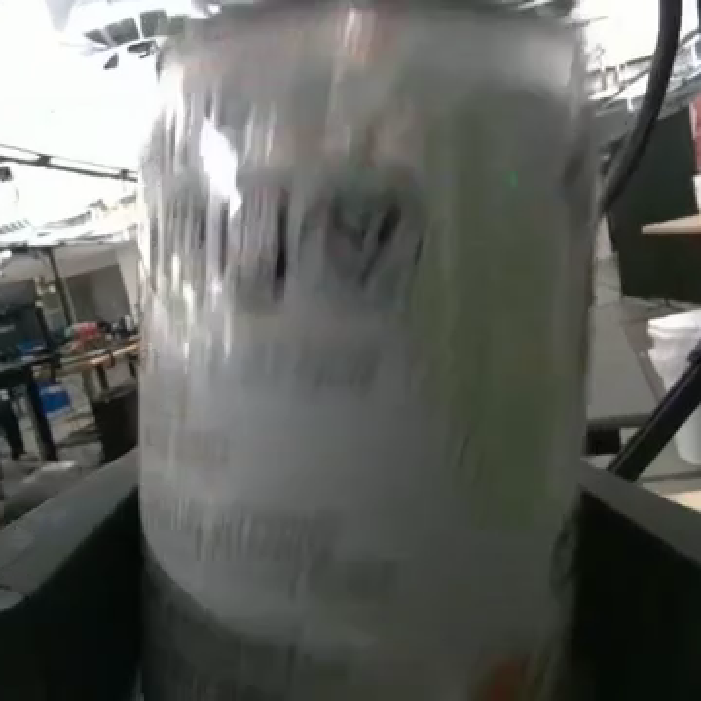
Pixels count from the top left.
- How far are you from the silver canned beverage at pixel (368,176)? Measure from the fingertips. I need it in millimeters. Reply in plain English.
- The distance separating the silver canned beverage at pixel (368,176) from the fingertips is 58 millimeters.
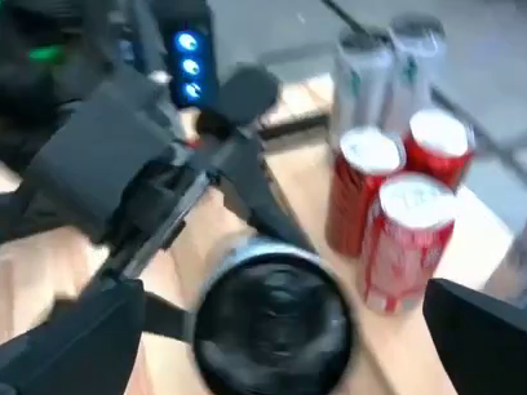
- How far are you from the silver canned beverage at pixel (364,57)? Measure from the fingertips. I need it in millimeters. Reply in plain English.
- The distance separating the silver canned beverage at pixel (364,57) from the fingertips is 370 millimeters.
